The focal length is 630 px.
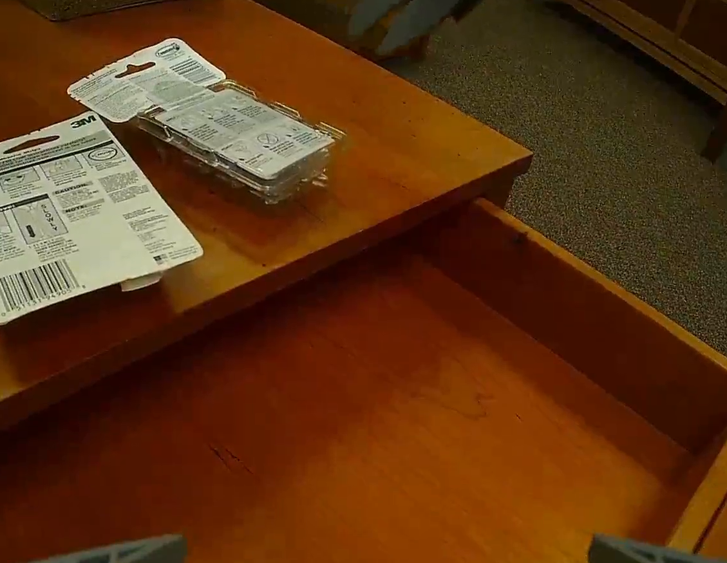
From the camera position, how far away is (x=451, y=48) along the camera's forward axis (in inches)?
99.93

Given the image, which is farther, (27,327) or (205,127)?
(205,127)

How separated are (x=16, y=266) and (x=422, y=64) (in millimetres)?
2238

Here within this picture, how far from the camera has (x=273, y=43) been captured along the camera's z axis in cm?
60.1

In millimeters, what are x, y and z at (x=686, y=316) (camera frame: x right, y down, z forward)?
(781, 71, 1460)

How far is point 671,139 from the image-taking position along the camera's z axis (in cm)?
228.1

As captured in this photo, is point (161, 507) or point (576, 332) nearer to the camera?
point (161, 507)

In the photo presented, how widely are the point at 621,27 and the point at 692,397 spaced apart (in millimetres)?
2910

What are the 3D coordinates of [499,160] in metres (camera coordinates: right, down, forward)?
(0.106, -0.097, 0.498)

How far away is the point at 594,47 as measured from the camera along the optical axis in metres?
2.96

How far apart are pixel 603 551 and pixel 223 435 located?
31.1 centimetres

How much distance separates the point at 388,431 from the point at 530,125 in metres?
1.91

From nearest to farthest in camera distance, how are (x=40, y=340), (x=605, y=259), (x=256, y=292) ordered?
(x=40, y=340) → (x=256, y=292) → (x=605, y=259)

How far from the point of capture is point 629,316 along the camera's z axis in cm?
43.3

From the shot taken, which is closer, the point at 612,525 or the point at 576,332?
the point at 612,525

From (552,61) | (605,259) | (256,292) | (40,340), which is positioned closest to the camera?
(40,340)

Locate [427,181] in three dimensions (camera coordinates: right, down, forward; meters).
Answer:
(0.045, -0.072, 0.453)

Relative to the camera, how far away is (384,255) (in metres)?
0.55

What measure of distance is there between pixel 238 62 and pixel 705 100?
2.82m

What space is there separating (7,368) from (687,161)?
2348 millimetres

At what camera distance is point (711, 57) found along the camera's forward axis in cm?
250.7

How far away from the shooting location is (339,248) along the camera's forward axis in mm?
385

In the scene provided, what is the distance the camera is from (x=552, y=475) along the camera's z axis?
395 millimetres
